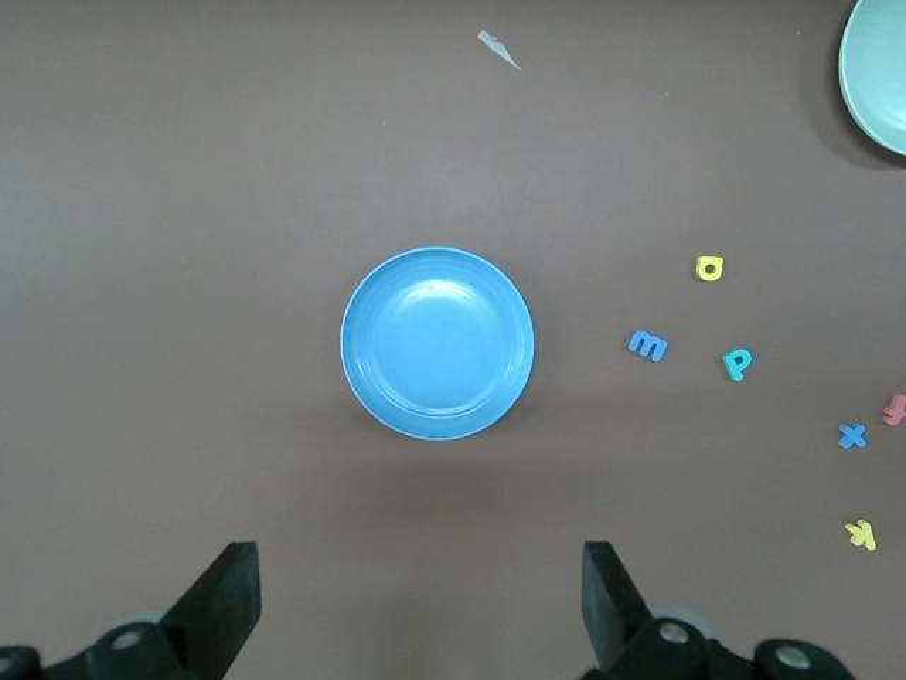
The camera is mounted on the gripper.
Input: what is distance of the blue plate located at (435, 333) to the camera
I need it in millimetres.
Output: 574 millimetres
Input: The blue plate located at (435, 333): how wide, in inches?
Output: 7.7 inches
